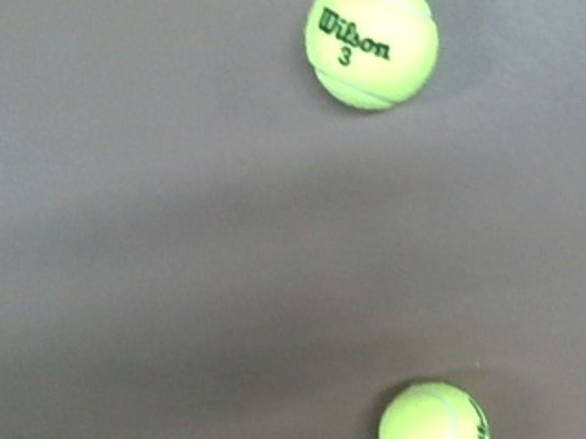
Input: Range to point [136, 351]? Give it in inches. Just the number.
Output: 18.5
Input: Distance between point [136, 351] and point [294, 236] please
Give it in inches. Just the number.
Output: 5.1
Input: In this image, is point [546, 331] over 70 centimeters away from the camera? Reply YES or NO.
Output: NO.
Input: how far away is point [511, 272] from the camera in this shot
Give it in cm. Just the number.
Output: 42.2
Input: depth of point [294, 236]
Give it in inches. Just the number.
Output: 17.3
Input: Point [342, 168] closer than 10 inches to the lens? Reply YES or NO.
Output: NO.
